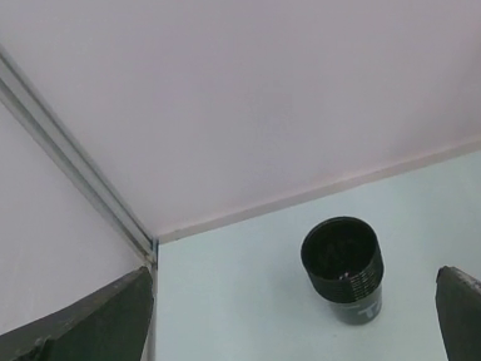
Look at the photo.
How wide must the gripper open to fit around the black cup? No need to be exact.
Somewhere near 8 centimeters.

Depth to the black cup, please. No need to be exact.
Close to 61 centimeters.

